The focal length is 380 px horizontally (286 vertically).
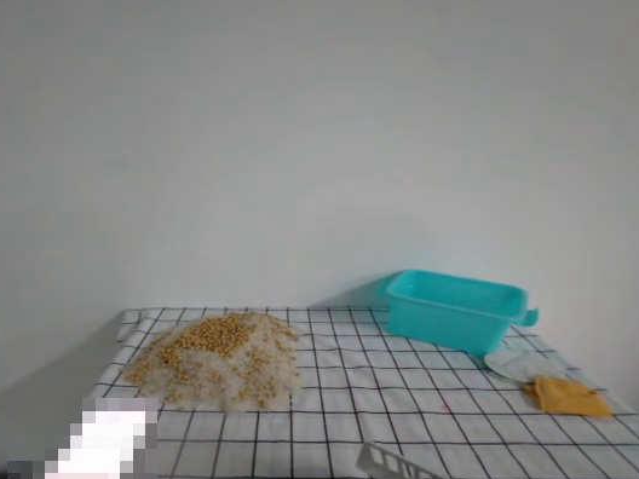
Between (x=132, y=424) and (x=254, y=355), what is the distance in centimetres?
17.6

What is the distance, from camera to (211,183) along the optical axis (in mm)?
687

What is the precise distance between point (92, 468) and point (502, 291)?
611 mm

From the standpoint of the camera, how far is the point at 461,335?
0.566 m

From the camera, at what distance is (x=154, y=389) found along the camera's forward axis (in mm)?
429

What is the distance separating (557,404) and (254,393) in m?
0.365

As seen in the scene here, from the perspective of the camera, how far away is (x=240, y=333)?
541 millimetres

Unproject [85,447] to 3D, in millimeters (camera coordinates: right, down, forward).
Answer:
(-236, 279, 332)

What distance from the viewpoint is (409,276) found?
0.664 metres

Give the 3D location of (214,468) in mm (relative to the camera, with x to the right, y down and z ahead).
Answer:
(-100, 294, 324)

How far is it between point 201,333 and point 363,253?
33.0 cm

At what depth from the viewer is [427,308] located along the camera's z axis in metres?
0.576

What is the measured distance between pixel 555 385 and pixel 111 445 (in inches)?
21.00

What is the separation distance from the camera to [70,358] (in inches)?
27.21

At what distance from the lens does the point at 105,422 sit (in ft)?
1.145

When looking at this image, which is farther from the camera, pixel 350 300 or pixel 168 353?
pixel 350 300

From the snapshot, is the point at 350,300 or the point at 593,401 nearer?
the point at 593,401

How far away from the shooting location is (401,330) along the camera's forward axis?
0.610 meters

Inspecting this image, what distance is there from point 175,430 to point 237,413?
0.231ft

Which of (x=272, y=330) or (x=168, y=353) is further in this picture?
(x=272, y=330)

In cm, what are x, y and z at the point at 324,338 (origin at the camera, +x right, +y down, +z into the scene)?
(0.8, 20.9, 58.7)
